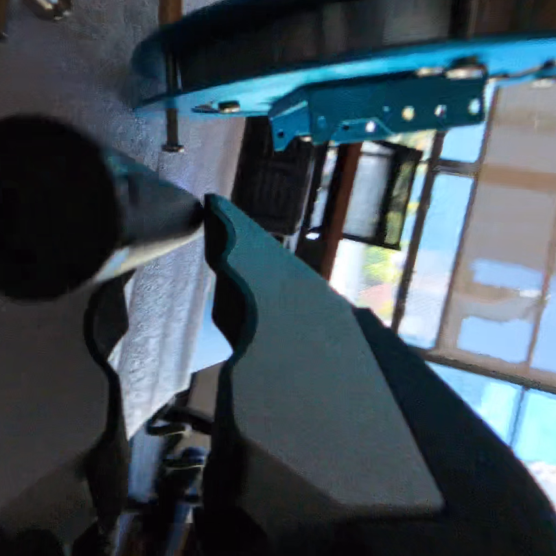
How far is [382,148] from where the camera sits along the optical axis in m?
2.255

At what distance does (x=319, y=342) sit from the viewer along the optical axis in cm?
9.2

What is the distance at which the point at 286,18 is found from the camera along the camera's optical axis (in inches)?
3.71

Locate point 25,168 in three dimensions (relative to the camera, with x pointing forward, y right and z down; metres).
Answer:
(0.043, -0.023, -0.010)

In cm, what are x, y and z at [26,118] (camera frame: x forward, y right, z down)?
(4.3, -2.3, -1.4)

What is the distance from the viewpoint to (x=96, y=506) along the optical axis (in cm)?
7.1

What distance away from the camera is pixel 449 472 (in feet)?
0.244

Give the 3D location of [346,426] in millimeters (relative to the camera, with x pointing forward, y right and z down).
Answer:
(78, 9, 21)

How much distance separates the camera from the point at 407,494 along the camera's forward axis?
0.232ft

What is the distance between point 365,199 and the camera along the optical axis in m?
2.249

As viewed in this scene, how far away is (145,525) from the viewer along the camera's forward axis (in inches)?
71.12

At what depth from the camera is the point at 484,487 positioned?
73 millimetres

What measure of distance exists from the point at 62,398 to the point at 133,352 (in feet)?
0.378
